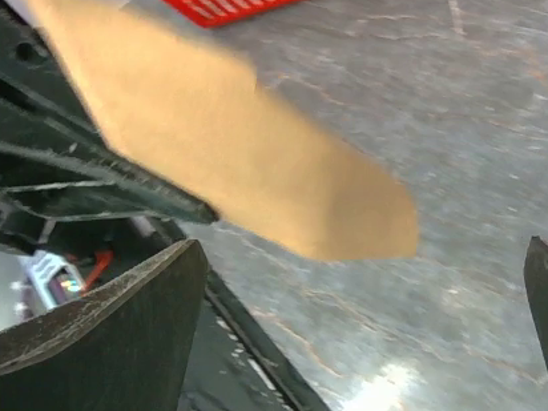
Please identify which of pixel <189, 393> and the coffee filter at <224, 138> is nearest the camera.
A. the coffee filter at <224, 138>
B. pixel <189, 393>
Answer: A
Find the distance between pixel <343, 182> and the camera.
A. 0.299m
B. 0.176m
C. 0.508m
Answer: B
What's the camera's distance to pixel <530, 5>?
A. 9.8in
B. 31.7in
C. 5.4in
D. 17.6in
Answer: D
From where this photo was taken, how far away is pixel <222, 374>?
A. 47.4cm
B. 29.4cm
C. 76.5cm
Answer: A
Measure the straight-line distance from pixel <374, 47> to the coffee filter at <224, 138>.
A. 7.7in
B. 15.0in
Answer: B
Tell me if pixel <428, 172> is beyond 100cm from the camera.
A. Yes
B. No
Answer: B
